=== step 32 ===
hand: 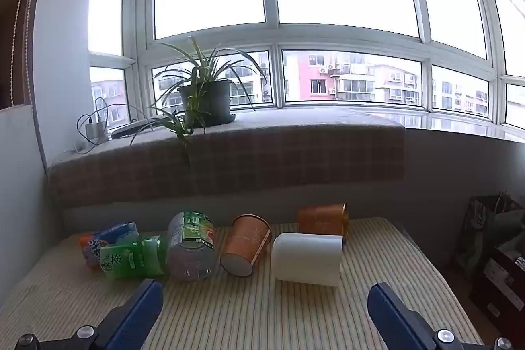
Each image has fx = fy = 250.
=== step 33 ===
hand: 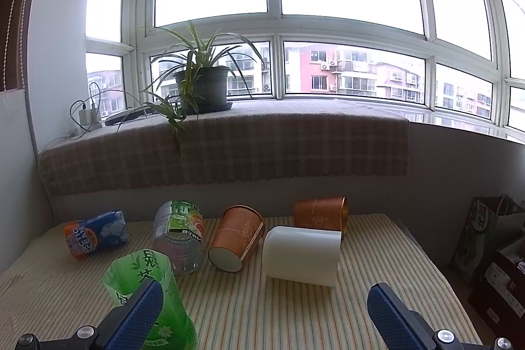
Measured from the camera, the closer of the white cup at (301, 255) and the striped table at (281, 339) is the striped table.
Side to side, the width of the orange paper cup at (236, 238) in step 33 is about 2.2 inches.
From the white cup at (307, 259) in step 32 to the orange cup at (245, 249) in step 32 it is 3.8 inches.
